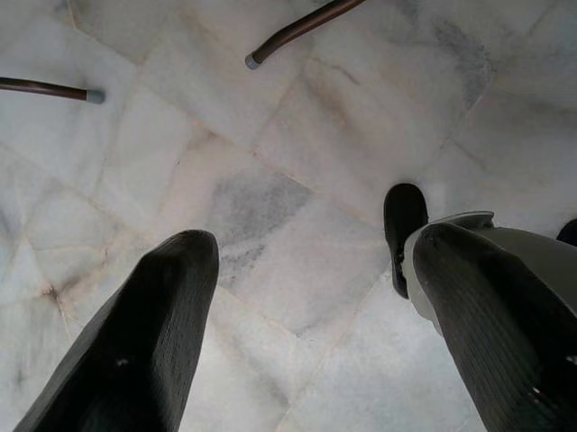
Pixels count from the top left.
Check: the point at column 45, row 254 nearer than 0.3 m to camera? Answer yes or no.
no
Which is at a greater distance from the camera, the point at column 155, row 232 or the point at column 538, row 67?
the point at column 155, row 232
please estimate depth for the point at column 47, row 56
Answer in metres.
around 0.765 m
